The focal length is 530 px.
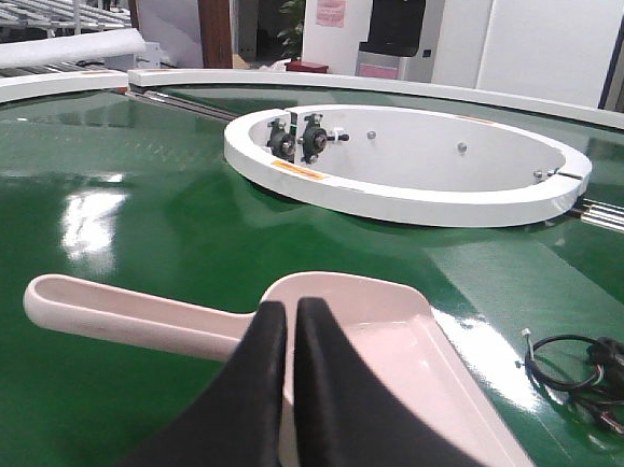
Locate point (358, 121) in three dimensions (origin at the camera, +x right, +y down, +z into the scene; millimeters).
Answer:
(100, -247, 1160)

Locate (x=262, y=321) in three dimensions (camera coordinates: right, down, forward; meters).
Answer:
(-0.010, 0.017, 0.103)

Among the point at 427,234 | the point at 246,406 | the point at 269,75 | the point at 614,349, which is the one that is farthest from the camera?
the point at 269,75

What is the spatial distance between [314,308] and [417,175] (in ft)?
3.60

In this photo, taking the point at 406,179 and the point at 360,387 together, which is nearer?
the point at 360,387

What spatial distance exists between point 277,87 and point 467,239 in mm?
1128

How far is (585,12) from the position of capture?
10.258 ft

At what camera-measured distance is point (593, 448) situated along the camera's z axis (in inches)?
13.76

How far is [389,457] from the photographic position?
65 millimetres

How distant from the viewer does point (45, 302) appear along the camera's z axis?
26.1cm

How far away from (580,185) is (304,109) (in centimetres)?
54.8

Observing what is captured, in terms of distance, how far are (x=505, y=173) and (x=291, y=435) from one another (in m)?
0.87

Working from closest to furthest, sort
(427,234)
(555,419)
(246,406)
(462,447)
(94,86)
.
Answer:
(246,406)
(462,447)
(555,419)
(427,234)
(94,86)

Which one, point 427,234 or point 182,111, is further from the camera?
point 182,111

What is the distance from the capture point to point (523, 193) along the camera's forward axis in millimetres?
689

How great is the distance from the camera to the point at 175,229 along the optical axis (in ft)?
1.89

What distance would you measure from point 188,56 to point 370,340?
5.999 feet

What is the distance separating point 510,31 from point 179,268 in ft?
11.42

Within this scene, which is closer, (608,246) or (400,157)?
(608,246)

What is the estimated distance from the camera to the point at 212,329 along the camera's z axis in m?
0.30

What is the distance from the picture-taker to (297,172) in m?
0.68

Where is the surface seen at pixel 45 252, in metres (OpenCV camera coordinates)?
(-0.254, 0.018, 0.504)

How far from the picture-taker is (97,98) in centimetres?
118.8
